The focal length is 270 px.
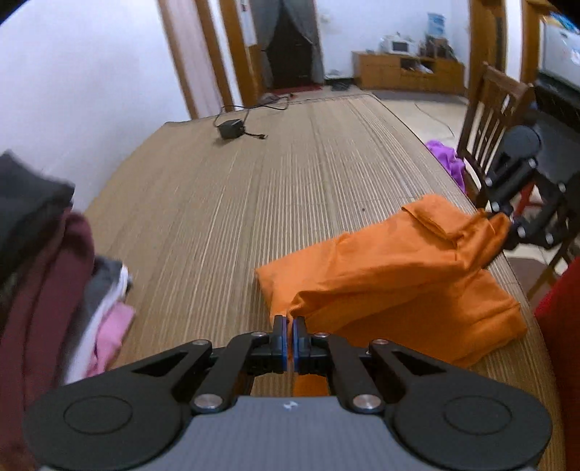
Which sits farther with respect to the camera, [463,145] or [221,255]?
[463,145]

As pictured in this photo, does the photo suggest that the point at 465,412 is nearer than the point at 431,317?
Yes

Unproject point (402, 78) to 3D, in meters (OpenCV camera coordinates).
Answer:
(1.675, -2.580, 3.110)

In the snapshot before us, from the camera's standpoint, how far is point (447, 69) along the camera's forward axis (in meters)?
2.832

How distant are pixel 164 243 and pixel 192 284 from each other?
110 mm

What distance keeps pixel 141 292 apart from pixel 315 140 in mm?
471

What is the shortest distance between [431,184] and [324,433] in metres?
0.467

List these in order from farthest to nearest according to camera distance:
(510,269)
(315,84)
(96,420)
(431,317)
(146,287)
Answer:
(315,84) → (146,287) → (510,269) → (431,317) → (96,420)

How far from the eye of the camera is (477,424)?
0.040 meters

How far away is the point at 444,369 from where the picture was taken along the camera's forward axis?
0.217 feet

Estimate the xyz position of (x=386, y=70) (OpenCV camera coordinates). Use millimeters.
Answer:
(1417, -2647, 3060)

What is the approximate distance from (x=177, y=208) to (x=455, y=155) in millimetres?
994

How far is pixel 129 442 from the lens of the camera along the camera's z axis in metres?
0.038

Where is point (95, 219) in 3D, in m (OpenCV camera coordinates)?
(-0.433, -0.074, 0.483)

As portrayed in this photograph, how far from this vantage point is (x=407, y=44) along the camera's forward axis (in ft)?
9.046

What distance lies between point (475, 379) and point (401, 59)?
14.286ft

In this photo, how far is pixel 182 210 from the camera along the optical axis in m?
0.448

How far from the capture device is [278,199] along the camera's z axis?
43.2 centimetres

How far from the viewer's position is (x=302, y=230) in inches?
14.90

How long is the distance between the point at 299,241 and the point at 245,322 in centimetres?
13.5

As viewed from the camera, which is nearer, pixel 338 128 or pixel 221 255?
pixel 221 255

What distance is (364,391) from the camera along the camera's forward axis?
2.37 inches

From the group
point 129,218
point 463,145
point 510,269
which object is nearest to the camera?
point 510,269
